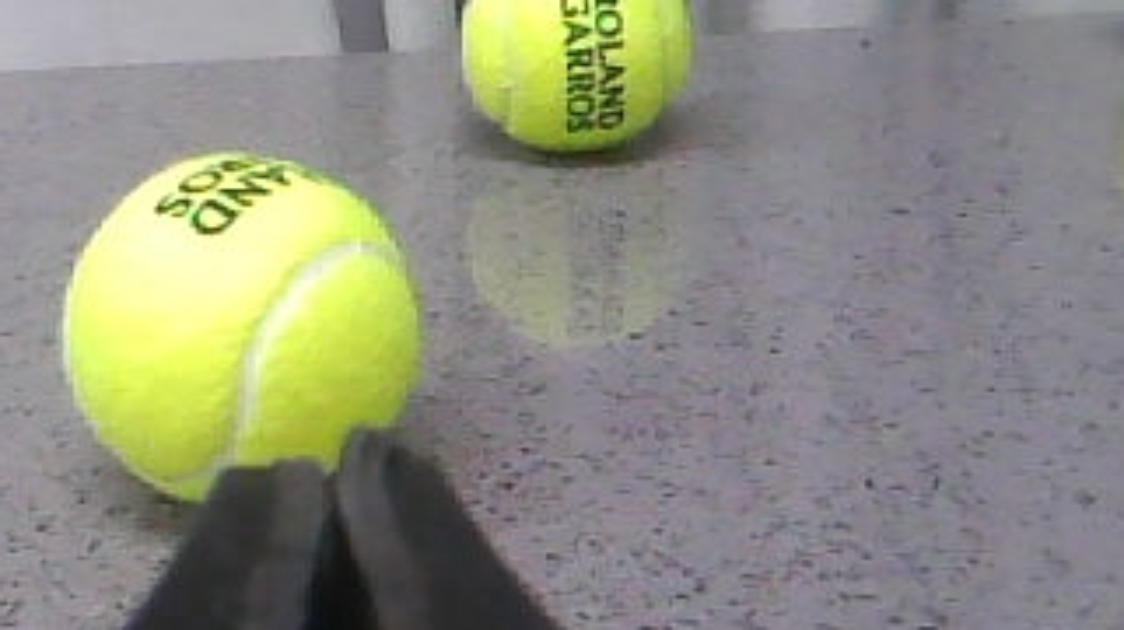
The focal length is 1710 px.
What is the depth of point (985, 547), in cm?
30.3
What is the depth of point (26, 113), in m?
0.613
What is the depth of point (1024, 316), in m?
0.393
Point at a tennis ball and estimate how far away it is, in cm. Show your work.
Location: (239, 302)
Opposite edges: (66, 360), (408, 273)
Size in the image = √((408 − 66)² + (360 − 273)²) = 353 px
True size ≈ 6.6 cm
Depth = focal length × true size ÷ size in the image = 1710 × 6.6 ÷ 353 = 32.0 cm
